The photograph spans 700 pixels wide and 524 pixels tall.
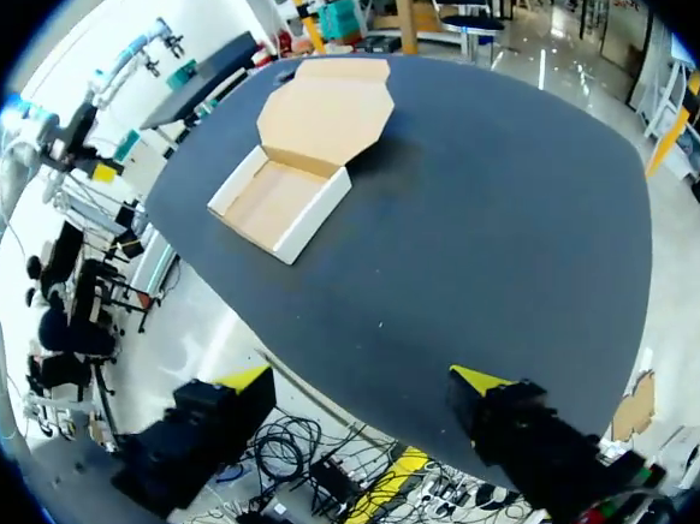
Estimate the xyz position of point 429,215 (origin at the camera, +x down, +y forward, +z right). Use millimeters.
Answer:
(-58, 298, 99)

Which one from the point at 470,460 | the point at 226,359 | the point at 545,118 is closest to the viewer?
the point at 470,460

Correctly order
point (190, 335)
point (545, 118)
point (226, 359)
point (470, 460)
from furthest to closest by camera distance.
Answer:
1. point (190, 335)
2. point (226, 359)
3. point (545, 118)
4. point (470, 460)

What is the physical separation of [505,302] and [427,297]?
90 mm

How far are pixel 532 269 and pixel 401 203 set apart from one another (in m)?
0.185

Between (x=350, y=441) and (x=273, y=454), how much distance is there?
0.353 meters

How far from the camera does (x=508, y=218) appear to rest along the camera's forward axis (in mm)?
268

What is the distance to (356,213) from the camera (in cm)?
33.0

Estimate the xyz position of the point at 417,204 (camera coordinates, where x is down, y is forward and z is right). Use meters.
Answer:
(-0.074, 0.309, 0.086)

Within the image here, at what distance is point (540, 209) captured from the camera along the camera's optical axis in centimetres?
25.7

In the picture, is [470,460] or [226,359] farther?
[226,359]

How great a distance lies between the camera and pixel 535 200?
0.264 meters

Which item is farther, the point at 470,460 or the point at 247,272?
the point at 247,272

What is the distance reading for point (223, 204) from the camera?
1.299ft

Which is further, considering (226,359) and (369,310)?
(226,359)

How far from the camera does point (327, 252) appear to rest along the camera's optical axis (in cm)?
32.0

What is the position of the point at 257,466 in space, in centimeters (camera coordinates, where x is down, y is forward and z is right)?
(87.8, 76.8, -41.1)

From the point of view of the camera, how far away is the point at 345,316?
28.3cm

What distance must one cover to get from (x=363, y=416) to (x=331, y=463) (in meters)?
0.804

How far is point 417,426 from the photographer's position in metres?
0.217

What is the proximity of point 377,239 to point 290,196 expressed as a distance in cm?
15.9

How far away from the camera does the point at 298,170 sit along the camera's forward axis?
0.387 m

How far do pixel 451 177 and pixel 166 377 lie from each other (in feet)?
6.247
